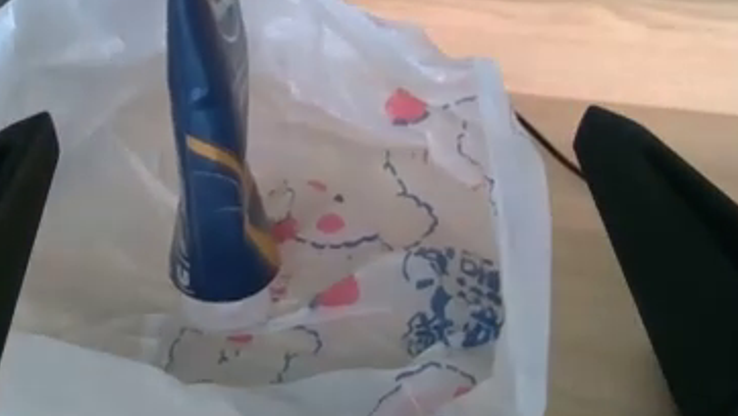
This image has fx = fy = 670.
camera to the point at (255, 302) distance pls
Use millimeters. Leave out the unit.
339
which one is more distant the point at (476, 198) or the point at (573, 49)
point at (573, 49)
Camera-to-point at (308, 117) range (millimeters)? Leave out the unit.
409
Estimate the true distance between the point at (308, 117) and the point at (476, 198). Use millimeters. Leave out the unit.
117
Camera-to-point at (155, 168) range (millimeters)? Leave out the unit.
355
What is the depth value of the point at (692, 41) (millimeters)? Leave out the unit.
569
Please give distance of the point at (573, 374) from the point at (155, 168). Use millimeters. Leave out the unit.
253
